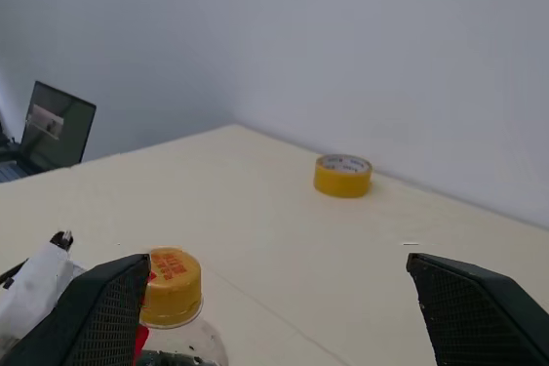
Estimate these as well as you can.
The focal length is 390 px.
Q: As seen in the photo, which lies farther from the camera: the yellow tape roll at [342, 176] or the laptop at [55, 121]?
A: The laptop
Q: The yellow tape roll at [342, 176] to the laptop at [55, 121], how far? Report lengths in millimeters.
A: Roughly 738mm
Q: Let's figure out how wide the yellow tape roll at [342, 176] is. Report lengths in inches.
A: Roughly 3.3in
